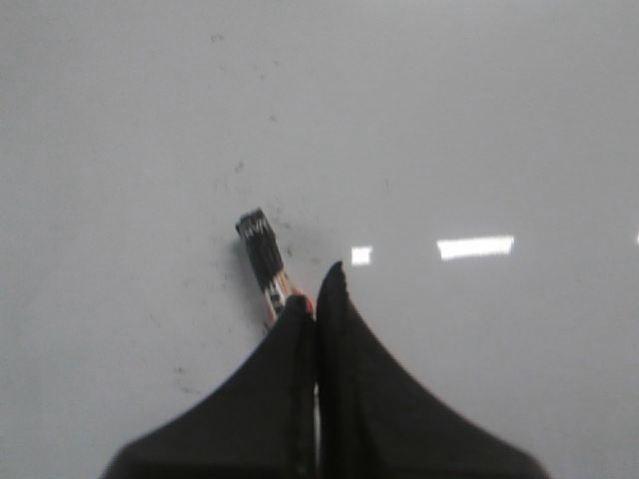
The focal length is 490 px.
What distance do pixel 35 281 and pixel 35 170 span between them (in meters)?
0.08

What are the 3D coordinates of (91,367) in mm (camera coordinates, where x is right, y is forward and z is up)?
(-149, 321, -98)

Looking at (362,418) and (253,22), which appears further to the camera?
(253,22)

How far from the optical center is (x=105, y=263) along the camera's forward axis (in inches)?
13.09

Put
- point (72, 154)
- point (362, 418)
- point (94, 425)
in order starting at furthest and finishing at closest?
point (72, 154)
point (94, 425)
point (362, 418)

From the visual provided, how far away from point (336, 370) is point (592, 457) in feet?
0.97

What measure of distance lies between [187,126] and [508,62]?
0.23 m

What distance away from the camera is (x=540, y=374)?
1.033ft

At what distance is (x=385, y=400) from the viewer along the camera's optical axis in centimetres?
7.4

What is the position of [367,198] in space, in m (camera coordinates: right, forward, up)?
(0.033, 0.338, 0.013)

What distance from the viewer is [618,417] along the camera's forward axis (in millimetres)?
308

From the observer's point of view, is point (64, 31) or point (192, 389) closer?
point (192, 389)

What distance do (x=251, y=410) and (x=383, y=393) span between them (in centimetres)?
2.1

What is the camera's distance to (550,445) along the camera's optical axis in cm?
30.6

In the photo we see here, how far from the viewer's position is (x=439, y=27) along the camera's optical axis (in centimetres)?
35.6

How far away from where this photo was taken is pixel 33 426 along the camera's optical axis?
31.5cm

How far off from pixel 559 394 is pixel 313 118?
243mm

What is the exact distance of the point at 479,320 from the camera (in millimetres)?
322

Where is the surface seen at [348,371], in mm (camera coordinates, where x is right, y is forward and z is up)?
(5, 84, -26)

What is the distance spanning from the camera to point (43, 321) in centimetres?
32.6

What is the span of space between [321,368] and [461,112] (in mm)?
281

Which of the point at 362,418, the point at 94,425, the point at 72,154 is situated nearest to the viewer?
the point at 362,418

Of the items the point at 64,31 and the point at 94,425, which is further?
the point at 64,31
